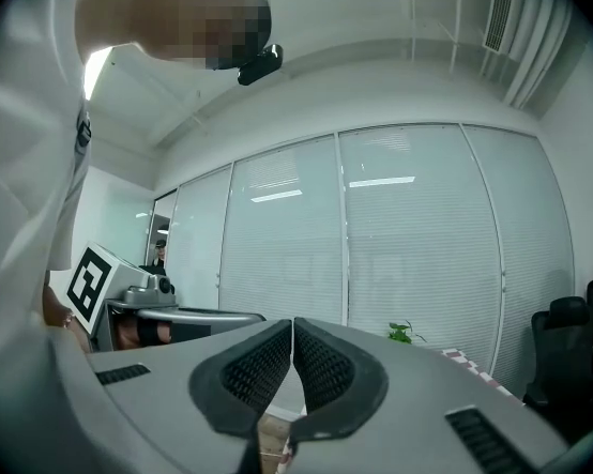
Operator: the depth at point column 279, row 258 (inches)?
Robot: 48.1in
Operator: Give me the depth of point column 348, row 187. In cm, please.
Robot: 114.1cm
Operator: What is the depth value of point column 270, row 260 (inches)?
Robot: 49.2in
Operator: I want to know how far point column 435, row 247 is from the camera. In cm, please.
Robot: 83.8cm
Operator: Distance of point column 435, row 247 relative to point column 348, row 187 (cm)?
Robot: 72.4cm
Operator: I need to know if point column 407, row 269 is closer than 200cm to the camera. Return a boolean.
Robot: True
